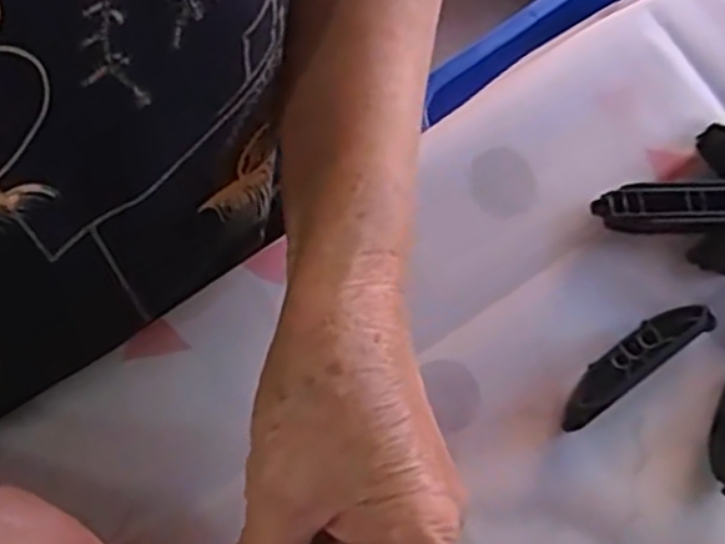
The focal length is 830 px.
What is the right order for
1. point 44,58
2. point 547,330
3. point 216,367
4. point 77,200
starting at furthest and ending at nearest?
point 547,330
point 216,367
point 77,200
point 44,58

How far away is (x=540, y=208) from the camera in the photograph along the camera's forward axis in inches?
15.24

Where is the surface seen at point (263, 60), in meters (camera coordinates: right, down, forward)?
(-0.035, -0.071, 0.287)

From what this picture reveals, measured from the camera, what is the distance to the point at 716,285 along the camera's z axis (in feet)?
1.295

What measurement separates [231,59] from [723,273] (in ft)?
0.813

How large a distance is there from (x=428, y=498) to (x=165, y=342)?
0.463 feet

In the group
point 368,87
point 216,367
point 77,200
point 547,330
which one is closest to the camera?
point 77,200

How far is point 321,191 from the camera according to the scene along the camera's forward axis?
11.28 inches

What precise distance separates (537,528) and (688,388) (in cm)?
9.3

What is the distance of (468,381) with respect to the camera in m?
0.363

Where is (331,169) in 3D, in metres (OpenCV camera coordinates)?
(-0.012, -0.034, 0.288)

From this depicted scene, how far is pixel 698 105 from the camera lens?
415mm

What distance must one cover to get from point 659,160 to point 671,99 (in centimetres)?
3.3

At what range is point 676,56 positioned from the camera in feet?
1.383

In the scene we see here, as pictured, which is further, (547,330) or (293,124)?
(547,330)

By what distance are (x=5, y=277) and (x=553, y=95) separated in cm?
26.4

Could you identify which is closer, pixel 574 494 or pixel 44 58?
pixel 44 58

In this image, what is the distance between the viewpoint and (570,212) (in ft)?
1.268

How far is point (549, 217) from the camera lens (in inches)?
15.23

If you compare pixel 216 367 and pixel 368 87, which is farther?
pixel 216 367

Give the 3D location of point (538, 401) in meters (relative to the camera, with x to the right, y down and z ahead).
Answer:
(0.075, 0.057, 0.365)

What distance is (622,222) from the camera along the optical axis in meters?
0.385

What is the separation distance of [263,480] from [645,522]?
7.31 inches
